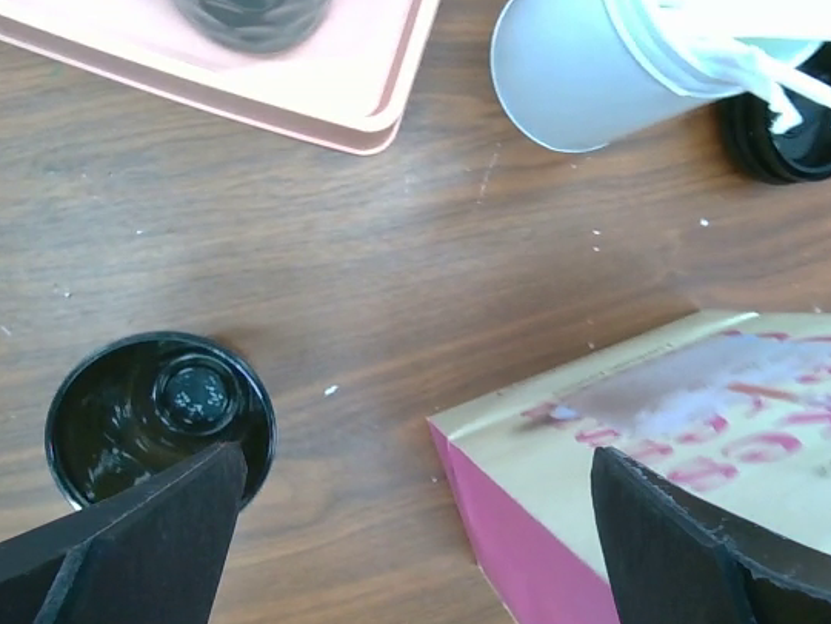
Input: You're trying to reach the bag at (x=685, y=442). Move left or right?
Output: Right, as far as I can tell.
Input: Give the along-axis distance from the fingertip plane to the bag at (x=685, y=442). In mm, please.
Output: About 40 millimetres along the axis.
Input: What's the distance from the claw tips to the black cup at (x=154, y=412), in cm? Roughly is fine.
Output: About 23 centimetres from the black cup at (x=154, y=412).
